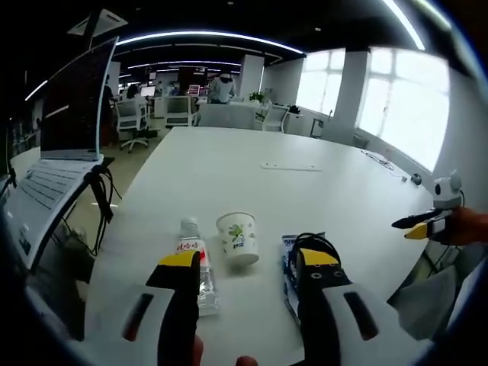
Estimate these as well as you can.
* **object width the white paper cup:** 2.1 in
